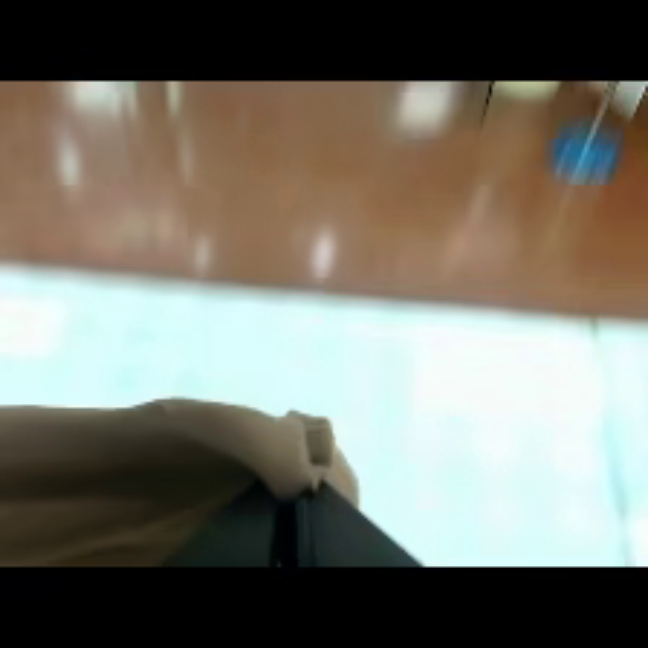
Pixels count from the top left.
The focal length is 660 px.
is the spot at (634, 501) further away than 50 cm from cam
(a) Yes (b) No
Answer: (a) Yes
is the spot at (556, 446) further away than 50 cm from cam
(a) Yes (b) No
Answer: (a) Yes
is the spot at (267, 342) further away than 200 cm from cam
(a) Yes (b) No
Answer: (b) No
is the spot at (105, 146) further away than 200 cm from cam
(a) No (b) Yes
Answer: (a) No
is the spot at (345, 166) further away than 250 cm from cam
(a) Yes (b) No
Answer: (b) No
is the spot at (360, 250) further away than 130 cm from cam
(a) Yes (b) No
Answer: (b) No
